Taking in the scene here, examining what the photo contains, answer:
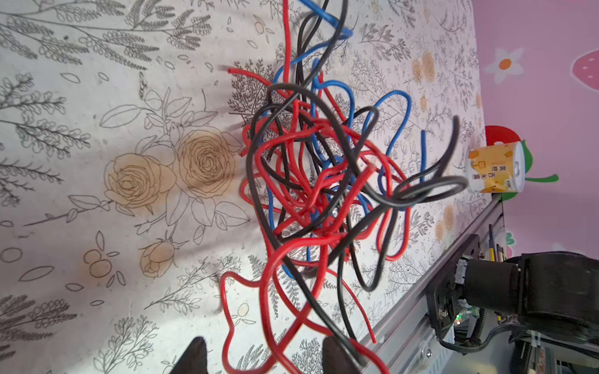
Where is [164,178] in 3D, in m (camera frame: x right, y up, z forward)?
(-0.074, 0.004, 0.136)

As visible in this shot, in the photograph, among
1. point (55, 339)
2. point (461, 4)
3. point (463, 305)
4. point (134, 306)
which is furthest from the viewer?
point (461, 4)

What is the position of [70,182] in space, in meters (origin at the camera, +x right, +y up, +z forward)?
(-0.102, 0.002, 0.107)

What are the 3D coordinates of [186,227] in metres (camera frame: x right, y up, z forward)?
(-0.065, -0.022, 0.143)

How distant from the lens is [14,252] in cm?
9.2

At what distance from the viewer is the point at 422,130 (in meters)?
0.357

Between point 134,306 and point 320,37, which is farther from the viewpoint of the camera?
point 320,37

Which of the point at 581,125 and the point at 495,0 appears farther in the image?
the point at 495,0

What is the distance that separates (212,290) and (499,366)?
681mm

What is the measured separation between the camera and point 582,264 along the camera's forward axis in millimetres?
326

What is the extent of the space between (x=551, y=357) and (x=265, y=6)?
1271mm

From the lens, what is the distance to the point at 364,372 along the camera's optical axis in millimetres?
257

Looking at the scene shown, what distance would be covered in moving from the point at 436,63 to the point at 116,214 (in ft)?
1.460

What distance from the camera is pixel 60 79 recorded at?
4.20 inches

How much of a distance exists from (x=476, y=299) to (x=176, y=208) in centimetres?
41.3

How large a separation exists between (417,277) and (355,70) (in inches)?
9.44

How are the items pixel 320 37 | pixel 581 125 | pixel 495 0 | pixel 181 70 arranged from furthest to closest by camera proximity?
1. pixel 495 0
2. pixel 581 125
3. pixel 320 37
4. pixel 181 70

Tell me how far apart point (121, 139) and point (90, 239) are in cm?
4.7

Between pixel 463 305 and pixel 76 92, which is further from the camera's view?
pixel 463 305

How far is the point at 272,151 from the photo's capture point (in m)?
0.185

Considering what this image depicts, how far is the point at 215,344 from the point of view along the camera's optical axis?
151mm

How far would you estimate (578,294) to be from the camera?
0.312 m

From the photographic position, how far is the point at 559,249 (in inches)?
23.77
